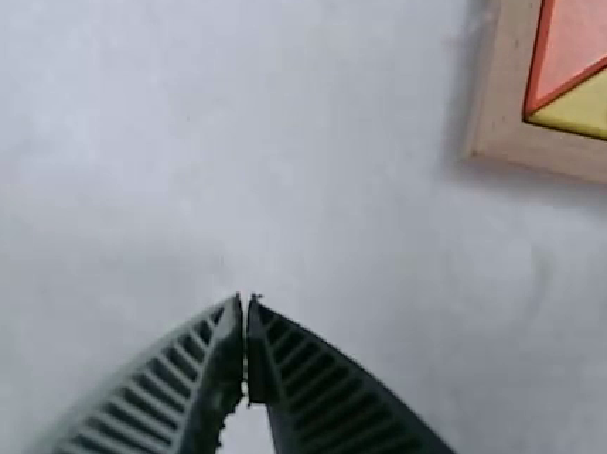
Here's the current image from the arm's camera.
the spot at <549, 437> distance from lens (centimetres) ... 15.0
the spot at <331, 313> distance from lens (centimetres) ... 14.9
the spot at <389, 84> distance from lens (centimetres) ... 15.4
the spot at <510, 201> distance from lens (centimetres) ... 15.4
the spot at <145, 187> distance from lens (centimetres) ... 14.8
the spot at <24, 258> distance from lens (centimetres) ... 14.5
